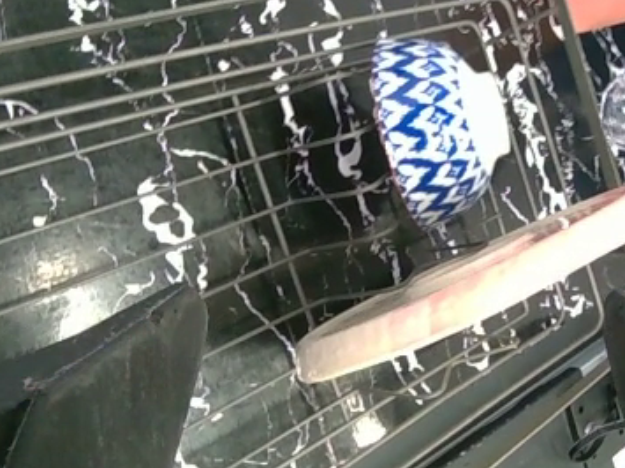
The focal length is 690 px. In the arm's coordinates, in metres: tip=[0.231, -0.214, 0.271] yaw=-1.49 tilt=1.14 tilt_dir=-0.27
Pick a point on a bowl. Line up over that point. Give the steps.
Bowl: at (435, 124)
Spot straight below the gripper: (103, 304)
Gap right in the picture ≈ 0.127 m
Gap up in the picture ≈ 0.095 m
Picture right, in the arm's axes = (cos(yaw), sin(yaw)) = (cos(-1.49), sin(-1.49)) = (0.081, -0.997)
Picture up, in the arm's axes = (-sin(yaw), cos(yaw)) = (0.997, 0.081)
Move = gap right × picture right + gap up × picture up = 0.127 × (0.081, -0.997) + 0.095 × (0.997, 0.081) = (0.105, -0.119) m
Target = tip + move = (0.231, -0.214) + (0.105, -0.119) = (0.336, -0.333) m
Distance to move = √(0.105² + (-0.119)²) = 0.159 m
Already lined up (within 0.02 m)? 0.159 ≥ 0.02, so no
